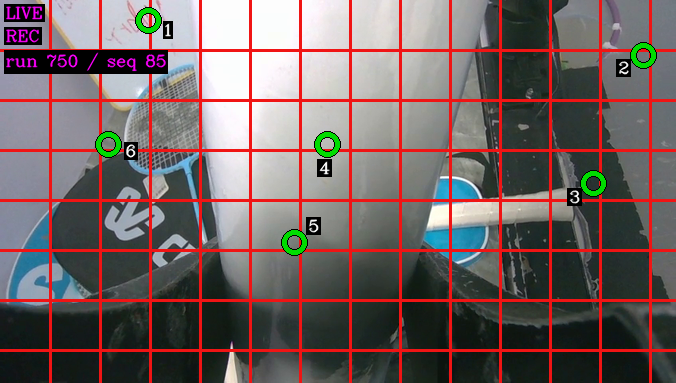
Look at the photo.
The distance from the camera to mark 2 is 39 cm.
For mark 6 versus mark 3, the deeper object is mark 6.
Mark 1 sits 61 cm from the camera.
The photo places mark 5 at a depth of 8 cm.
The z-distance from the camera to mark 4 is 6 cm.
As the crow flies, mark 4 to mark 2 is 51 cm.
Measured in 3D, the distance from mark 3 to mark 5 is 38 cm.
